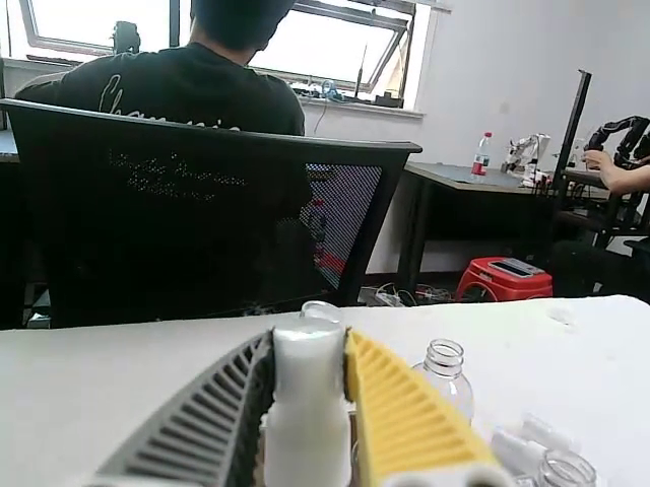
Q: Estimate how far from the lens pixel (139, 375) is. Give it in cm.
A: 31 cm
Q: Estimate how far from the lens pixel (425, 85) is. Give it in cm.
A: 216 cm
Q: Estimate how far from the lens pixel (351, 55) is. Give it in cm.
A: 210 cm
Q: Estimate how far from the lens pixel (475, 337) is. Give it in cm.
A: 43 cm
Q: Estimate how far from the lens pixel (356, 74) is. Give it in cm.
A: 213 cm
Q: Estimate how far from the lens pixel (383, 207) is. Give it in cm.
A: 59 cm
